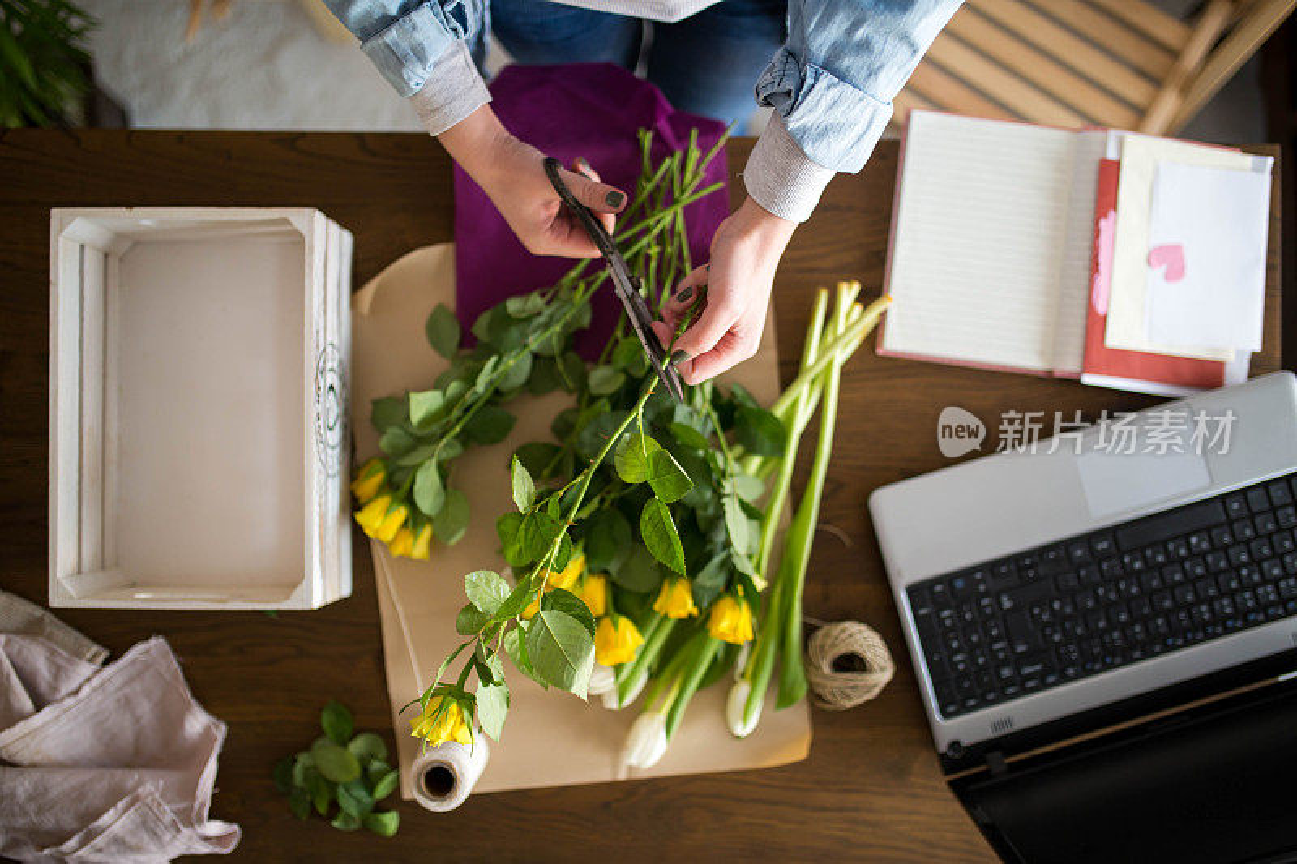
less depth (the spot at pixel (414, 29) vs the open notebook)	the spot at pixel (414, 29)
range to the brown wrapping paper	0.87 metres
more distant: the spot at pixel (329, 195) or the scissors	the spot at pixel (329, 195)
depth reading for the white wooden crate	0.81 metres
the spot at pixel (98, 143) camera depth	0.88 metres
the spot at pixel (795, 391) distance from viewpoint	0.85 metres
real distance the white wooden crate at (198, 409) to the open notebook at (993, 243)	0.69 metres
